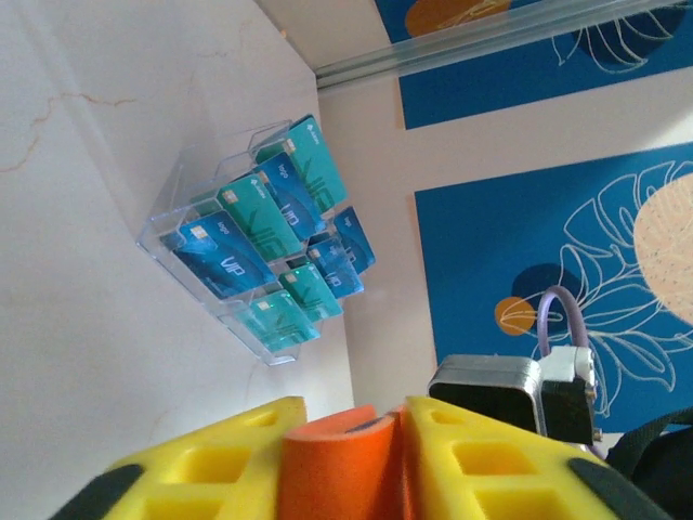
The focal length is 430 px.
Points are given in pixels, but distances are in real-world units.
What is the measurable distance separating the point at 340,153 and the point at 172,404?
1.861 ft

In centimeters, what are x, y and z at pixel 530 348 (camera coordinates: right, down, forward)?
(28.9, 14.1, 67.1)

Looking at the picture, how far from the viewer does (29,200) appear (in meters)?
0.218

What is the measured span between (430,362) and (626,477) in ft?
1.657

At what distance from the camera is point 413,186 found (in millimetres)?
732

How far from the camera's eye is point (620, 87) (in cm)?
65.1

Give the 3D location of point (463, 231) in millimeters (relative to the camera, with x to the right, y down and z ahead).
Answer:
(194, -47, 706)

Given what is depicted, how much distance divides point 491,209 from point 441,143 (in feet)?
0.461

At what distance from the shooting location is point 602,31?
660 millimetres

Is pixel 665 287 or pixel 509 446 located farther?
pixel 665 287

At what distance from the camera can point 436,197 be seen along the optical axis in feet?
2.365

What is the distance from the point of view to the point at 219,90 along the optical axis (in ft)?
1.349

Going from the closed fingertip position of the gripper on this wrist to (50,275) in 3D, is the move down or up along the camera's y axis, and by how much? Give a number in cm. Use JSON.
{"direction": "up", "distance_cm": 2.6}

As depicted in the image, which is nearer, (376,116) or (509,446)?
(509,446)

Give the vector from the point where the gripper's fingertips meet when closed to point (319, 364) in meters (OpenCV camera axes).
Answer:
(-0.037, 0.102, 0.462)

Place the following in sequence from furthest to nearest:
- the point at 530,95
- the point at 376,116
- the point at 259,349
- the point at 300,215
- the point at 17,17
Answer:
the point at 376,116, the point at 530,95, the point at 259,349, the point at 300,215, the point at 17,17

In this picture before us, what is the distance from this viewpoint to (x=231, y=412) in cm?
35.6

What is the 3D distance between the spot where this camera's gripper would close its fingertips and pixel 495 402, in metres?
0.090

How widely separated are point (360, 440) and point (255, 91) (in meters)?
0.484

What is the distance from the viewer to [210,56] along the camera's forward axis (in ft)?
1.329

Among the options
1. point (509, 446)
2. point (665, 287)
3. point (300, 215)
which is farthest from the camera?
point (665, 287)

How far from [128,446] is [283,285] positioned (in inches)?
6.95

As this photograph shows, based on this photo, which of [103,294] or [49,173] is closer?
[49,173]

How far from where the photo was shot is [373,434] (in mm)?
71

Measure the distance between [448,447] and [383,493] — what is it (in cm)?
1.5

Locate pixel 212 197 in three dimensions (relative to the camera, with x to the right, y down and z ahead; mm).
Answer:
(-92, -42, 291)

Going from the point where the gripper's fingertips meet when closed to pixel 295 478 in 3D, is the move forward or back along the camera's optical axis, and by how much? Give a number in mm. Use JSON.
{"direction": "back", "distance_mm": 28}
